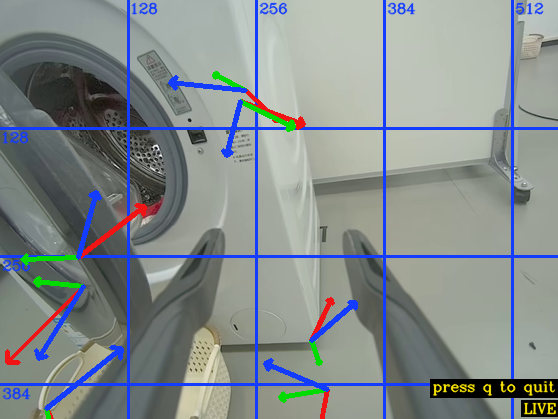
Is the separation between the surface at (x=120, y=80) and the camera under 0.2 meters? Nope.
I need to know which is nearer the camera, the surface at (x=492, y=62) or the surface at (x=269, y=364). The surface at (x=269, y=364).
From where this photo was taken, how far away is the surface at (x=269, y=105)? 0.431 meters.
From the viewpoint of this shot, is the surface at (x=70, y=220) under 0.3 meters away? Yep.
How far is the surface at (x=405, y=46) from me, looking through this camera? 0.911 meters.
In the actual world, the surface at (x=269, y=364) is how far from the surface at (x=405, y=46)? 0.932 meters.
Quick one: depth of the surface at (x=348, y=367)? 0.555 meters.
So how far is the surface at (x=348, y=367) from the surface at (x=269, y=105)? 0.483 meters.
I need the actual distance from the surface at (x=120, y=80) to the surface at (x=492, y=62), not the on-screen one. 1.014 meters.
